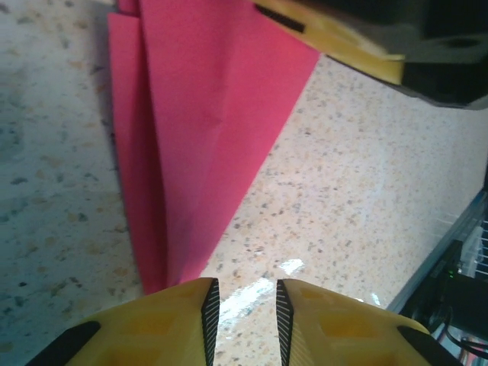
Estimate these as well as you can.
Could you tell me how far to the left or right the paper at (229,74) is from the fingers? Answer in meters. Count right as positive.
-0.007
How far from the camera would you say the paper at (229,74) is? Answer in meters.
0.102
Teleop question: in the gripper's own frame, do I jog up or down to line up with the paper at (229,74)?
up
